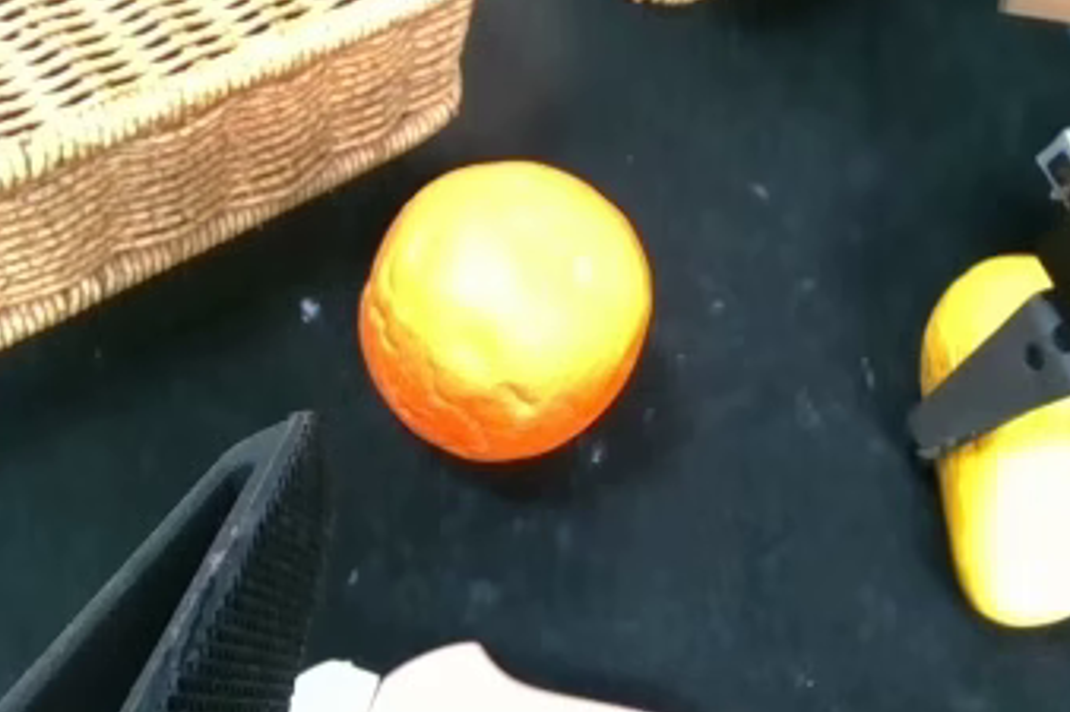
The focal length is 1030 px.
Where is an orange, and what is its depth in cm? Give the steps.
Location: (504, 299)
Edges: (439, 443), (572, 177)
Size in the image = √((572 − 439)² + (443 − 177)²) = 297 px
Real size ≈ 7.3 cm
Depth = focal length × real size ÷ size in the image = 1030 × 7.3 ÷ 297 = 25.3 cm
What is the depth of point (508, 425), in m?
0.246
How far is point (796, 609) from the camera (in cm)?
30.2
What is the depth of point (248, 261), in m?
0.289
